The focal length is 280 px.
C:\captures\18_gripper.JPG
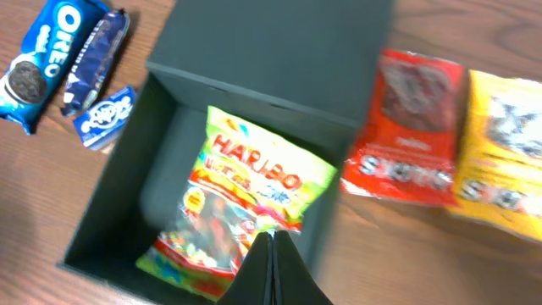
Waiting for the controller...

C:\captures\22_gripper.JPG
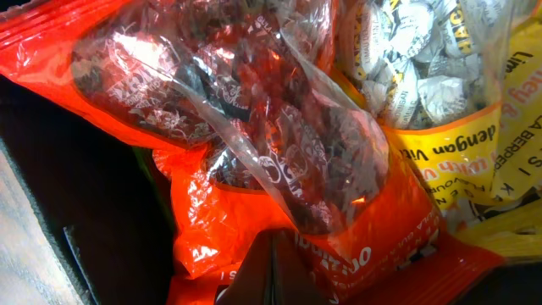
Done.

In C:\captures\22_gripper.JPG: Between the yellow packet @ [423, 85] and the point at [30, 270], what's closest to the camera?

The yellow packet @ [423, 85] is closer.

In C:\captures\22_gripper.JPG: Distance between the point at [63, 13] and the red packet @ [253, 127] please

Close to 52 millimetres.

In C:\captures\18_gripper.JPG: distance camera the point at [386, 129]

The point at [386, 129] sits about 275 millimetres away.

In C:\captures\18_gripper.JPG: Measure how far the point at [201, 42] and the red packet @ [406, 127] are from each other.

It's about 215 millimetres.

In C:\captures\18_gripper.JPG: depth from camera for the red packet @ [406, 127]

It's 274 millimetres away.

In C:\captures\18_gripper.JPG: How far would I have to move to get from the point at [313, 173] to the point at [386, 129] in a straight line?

The distance is about 86 millimetres.

